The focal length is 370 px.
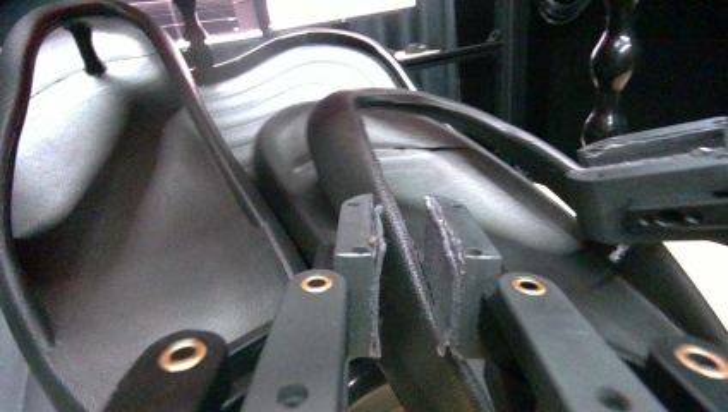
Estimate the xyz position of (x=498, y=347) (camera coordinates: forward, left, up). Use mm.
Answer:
(68, -24, -26)

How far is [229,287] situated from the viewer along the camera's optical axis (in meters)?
0.141

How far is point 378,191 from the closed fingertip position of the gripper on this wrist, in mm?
14

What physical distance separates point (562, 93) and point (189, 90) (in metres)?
1.326

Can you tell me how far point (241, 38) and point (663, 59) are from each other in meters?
1.294

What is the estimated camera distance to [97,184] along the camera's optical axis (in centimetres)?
15.9

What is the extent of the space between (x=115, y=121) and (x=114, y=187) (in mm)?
45

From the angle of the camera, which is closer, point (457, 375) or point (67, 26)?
point (457, 375)

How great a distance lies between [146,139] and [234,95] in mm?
86

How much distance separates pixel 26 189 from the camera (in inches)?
5.83

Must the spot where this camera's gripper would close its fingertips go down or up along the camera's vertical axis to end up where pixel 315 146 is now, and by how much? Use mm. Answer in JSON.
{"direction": "up", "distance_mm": 33}

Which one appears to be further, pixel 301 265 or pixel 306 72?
pixel 306 72

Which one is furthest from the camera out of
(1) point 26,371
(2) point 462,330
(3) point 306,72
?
(3) point 306,72

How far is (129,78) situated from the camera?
0.204 meters

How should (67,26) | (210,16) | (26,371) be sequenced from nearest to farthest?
(26,371)
(67,26)
(210,16)

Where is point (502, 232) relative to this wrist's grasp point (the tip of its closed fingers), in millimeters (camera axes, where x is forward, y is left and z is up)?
(39, -47, -3)

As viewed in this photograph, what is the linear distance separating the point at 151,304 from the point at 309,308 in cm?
10.0

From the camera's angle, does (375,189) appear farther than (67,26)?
No

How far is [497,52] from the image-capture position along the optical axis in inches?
49.13

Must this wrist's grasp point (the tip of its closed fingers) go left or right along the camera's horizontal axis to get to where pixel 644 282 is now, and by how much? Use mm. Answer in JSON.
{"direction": "right", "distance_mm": 91}

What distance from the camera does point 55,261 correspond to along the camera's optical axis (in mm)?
133

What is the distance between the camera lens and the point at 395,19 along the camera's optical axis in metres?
1.790

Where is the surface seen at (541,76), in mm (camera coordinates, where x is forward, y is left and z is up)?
(1271, -608, 446)

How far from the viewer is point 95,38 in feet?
0.690

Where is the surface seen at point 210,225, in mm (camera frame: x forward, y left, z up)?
(153, 64, -8)

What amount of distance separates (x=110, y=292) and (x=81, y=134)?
0.290ft

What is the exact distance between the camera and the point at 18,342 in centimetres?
11.7
